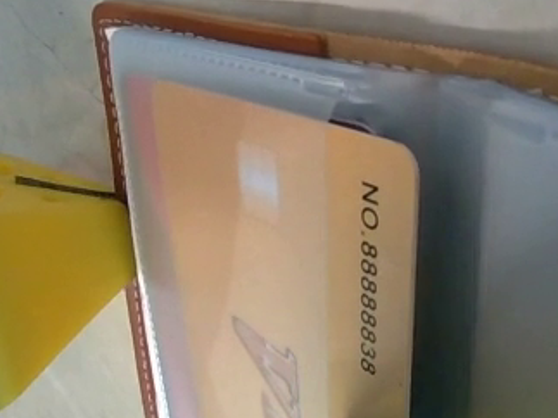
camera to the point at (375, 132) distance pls Maybe 7.6 cm.
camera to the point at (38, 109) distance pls Maybe 16.2 cm.
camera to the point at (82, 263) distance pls Maybe 12.9 cm.
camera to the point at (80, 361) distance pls Maybe 19.7 cm.
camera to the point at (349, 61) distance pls Maybe 8.6 cm.
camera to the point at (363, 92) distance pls Maybe 7.8 cm.
